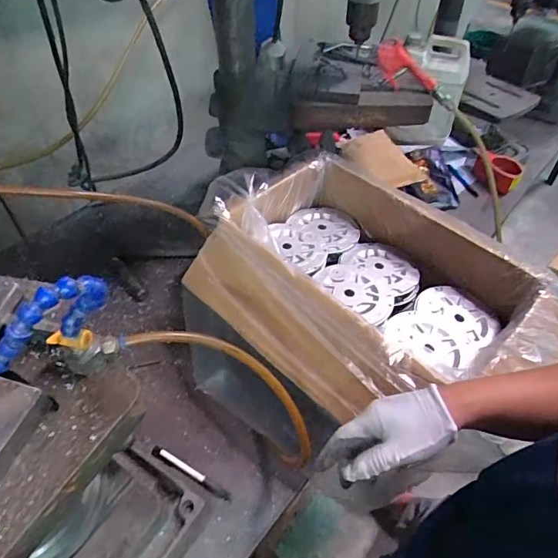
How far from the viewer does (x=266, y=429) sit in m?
0.679

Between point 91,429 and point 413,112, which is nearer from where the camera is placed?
point 91,429

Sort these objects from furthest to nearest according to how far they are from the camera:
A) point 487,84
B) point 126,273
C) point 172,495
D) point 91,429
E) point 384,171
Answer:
point 487,84, point 384,171, point 126,273, point 172,495, point 91,429

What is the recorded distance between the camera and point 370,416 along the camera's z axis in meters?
0.459

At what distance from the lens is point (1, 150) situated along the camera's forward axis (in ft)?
3.450

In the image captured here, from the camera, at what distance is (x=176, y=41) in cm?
115.9

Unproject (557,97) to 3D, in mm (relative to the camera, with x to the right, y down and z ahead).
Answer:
(1070, -697, 1692)

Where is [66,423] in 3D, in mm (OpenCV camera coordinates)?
(-184, 125, 406)

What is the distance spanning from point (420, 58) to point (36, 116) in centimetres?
91.7

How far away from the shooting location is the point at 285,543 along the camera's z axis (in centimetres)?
120.4

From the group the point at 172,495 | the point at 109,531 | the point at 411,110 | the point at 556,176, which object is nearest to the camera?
the point at 109,531

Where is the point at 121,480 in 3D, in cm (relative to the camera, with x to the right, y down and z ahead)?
(-20.9, 26.8, 62.0)

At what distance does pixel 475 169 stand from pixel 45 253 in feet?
3.448

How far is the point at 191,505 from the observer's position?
0.608 meters

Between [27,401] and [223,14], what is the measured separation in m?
0.676

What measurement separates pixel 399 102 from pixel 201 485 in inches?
27.59

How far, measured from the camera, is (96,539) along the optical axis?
1.860 feet

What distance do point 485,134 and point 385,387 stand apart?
129.2 cm

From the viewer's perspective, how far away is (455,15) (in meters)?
1.360

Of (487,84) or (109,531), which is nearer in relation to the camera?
(109,531)

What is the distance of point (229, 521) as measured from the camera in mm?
638

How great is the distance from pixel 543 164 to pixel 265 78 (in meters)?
1.172
